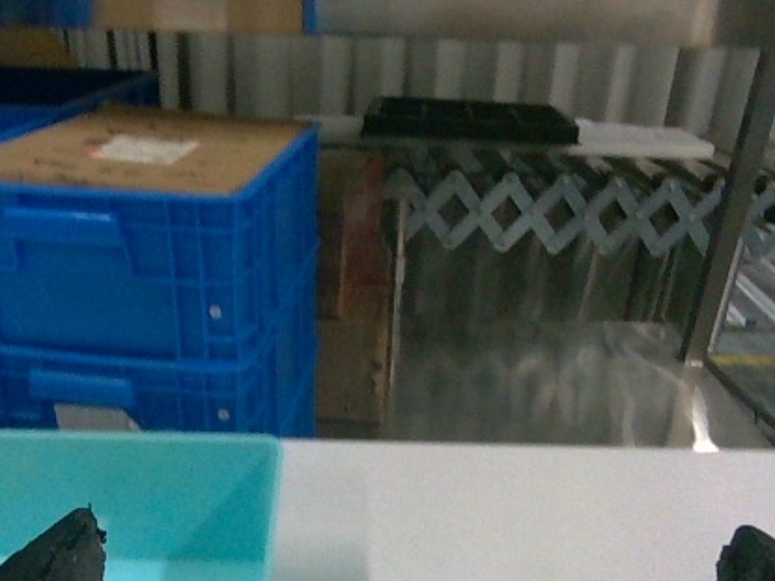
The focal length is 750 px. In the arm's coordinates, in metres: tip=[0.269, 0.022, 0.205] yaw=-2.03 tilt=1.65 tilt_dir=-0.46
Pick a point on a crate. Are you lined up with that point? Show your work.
Crate: at (178, 561)
Where the gripper would land if lowered vertically: below the picture
Offset right in the picture ≈ -0.121 m
Offset up in the picture ≈ 0.328 m
Picture right, in the arm's axes = (cos(yaw), sin(yaw)) = (cos(-2.03), sin(-2.03)) = (-0.443, -0.896)
Picture up, in the arm's axes = (-sin(yaw), cos(yaw)) = (0.896, -0.443)
Move = offset right · picture right + offset up · picture up = -0.121 · (-0.443, -0.896) + 0.328 · (0.896, -0.443) = (0.347, -0.037) m
New position = tip + move = (0.269, 0.022) + (0.347, -0.037) = (0.616, -0.015) m
Distance to move = √(0.347² + (-0.037)²) = 0.349 m
Lined up (within 0.02 m)? 0.349 ≥ 0.02, so no
